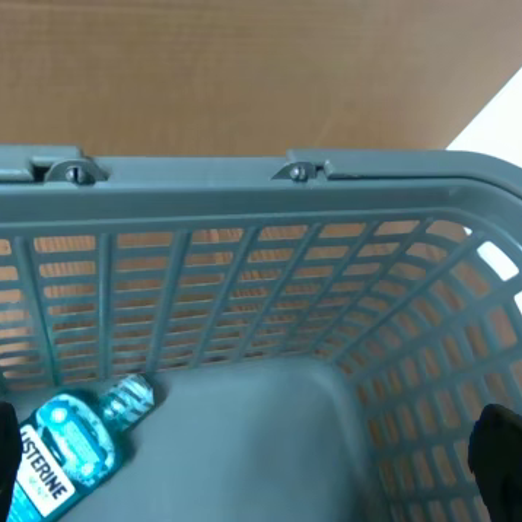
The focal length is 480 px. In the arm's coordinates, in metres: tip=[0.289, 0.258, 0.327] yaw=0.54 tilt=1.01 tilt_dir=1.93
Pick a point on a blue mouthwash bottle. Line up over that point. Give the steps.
Blue mouthwash bottle: pixel (72, 430)
Where the gripper would land: (120, 507)
Error right in the image ≈ -0.042 m
Error up in the image ≈ 0.045 m
Image right, in the arm's axes = (cos(yaw), sin(yaw)) = (cos(0.54), sin(0.54)) = (0.858, 0.514)
Image up, in the arm's axes = (-sin(yaw), cos(yaw)) = (-0.514, 0.858)
Move = error right × image right + error up × image up = -0.042 × (0.858, 0.514) + 0.045 × (-0.514, 0.858) = (-0.059, 0.017) m
Goal = tip + move = (0.289, 0.258) + (-0.059, 0.017) = (0.230, 0.275) m
Distance to move = √((-0.059)² + 0.017²) = 0.061 m
Lined up already (within 0.02 m)? 0.061 ≥ 0.02, so no
